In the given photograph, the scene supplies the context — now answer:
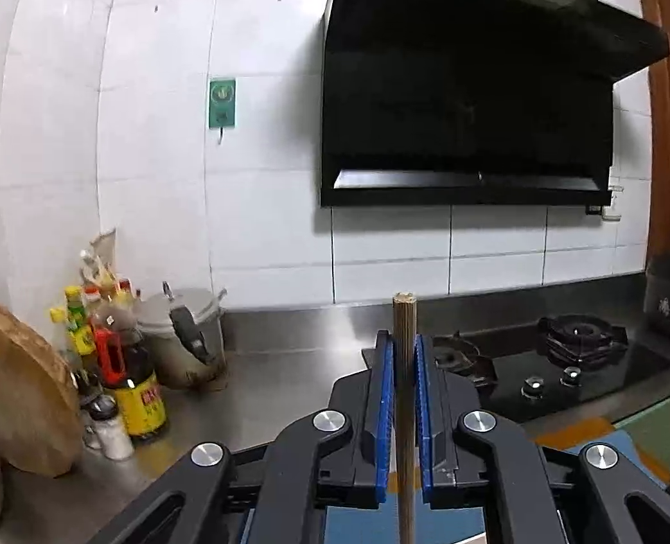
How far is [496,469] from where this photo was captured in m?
0.064

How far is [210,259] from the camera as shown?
1.019m

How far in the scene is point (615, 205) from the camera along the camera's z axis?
3.621ft

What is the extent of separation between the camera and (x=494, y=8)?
2.112 ft

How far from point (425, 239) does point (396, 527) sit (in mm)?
778

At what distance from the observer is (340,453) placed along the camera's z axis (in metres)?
0.078

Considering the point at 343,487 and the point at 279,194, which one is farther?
the point at 279,194

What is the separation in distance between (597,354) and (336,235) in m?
0.757

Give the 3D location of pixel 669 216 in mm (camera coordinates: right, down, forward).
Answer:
(1201, -181, 1047)

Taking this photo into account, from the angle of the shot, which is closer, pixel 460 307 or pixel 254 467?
pixel 254 467

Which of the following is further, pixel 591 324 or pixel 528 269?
pixel 528 269

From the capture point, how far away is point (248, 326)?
41.20 inches

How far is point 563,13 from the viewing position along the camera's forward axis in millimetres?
618

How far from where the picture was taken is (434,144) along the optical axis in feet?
3.033

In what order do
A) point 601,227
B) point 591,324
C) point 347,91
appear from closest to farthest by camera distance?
point 347,91 < point 591,324 < point 601,227

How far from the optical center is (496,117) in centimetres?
91.3

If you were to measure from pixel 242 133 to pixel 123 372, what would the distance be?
24.96 inches

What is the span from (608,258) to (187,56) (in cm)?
147.7

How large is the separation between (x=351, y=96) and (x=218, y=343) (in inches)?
26.16

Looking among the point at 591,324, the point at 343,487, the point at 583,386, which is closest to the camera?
the point at 343,487

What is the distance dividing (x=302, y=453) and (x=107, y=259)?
3.487 ft

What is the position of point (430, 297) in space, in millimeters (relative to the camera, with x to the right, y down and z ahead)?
(269, 72, 1099)

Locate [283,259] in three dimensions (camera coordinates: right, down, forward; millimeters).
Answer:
(-136, -31, 1039)
